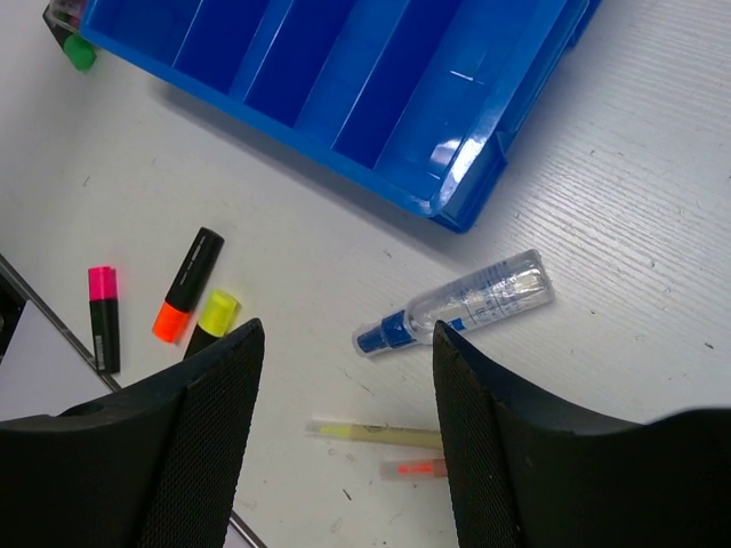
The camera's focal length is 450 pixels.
To bring the tool in line with the pale-yellow stick, nudge it right.
The gripper's remaining advance to be level with the blue-and-white tube is 3.1 inches.
Distance from the claw tips to the pink highlighter is estimated at 14.7 inches.
The left/right displacement of the blue-and-white tube relative to the tool tip is 2.4 inches right.
Counting only the direction the gripper points, the pale-yellow stick is ahead of the jaw tips by 1.4 inches.
